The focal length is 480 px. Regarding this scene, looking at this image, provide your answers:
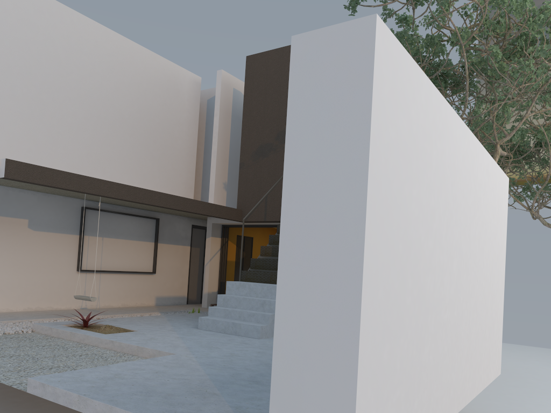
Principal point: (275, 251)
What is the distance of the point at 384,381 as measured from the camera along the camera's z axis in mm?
2517

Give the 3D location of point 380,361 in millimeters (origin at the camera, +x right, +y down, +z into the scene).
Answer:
(546, 572, 2464)

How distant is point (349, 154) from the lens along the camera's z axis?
2.32 meters

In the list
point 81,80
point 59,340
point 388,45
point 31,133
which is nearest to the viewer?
point 388,45

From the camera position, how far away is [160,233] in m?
11.2

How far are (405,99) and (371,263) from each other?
3.29ft

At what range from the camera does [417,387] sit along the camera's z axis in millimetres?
2992

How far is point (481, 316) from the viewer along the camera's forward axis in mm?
4632

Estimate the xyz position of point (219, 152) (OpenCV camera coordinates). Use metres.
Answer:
(-1.37, -2.41, 11.57)

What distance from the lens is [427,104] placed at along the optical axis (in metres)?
2.99

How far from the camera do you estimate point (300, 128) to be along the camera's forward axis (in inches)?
98.1

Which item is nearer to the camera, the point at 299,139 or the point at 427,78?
the point at 299,139

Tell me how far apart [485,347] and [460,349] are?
106cm

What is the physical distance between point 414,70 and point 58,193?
766cm

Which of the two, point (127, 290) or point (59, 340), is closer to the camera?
point (59, 340)

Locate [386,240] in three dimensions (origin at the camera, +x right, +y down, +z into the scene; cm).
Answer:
(58, -6, 248)

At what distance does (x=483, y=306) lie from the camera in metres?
4.68

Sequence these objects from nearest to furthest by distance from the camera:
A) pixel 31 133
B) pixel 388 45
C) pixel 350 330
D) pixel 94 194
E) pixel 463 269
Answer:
pixel 350 330, pixel 388 45, pixel 463 269, pixel 94 194, pixel 31 133

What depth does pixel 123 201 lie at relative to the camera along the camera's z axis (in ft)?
31.0

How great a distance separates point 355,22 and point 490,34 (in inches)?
215

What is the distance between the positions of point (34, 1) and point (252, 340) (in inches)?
288

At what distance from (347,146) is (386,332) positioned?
0.99m
